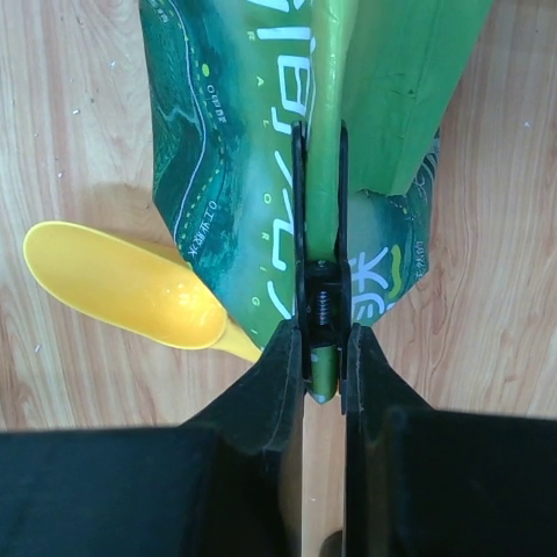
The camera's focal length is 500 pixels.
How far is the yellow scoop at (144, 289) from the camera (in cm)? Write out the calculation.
True size ≈ 5.7 cm
Opposite edges: (129, 330), (161, 246)
Size in the image = √((161 − 129)² + (330 − 246)²) = 90 px
Distance from the camera = focal length × true size ÷ size in the image = 500 × 5.7 ÷ 90 = 31.7 cm
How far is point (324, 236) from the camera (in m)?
0.142
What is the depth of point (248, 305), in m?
0.200
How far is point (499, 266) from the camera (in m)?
0.359
